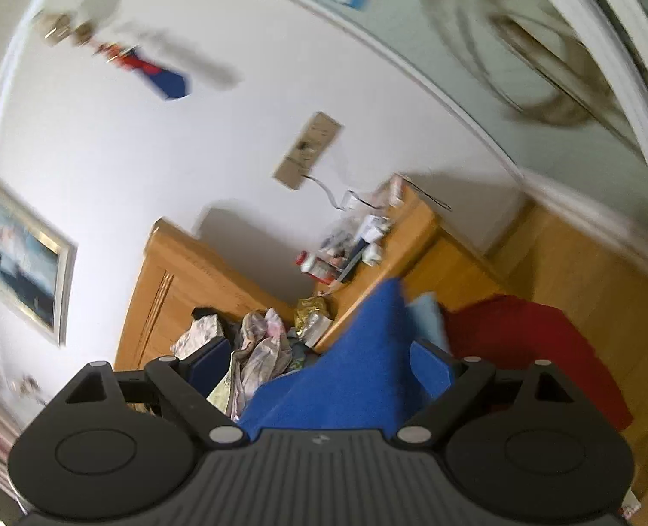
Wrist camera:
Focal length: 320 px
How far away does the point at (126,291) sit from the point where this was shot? 119.8 centimeters
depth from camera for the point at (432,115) 96.2 centimeters
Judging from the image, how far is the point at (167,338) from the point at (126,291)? 32.7 centimeters
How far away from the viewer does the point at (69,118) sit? 88.7 centimeters
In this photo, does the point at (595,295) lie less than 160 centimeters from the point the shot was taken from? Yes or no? yes
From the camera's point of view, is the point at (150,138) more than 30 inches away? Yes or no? yes
